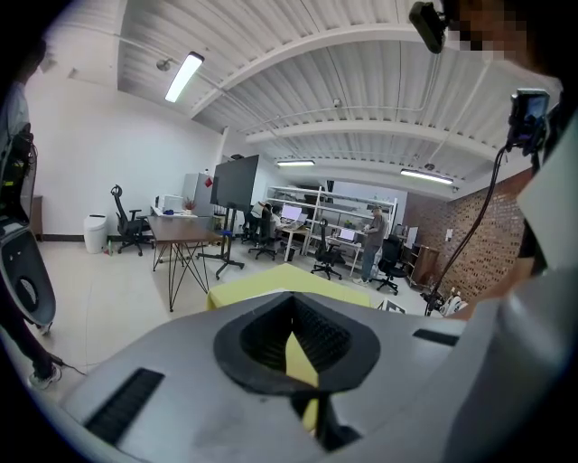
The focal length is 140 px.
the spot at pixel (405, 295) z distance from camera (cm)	216
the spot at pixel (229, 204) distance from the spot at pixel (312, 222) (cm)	236
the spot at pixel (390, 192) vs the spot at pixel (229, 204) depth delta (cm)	306
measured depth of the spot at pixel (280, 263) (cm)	282
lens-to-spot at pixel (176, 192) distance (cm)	234
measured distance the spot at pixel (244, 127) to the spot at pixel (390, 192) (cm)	584
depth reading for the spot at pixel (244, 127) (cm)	275
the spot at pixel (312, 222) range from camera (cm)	366
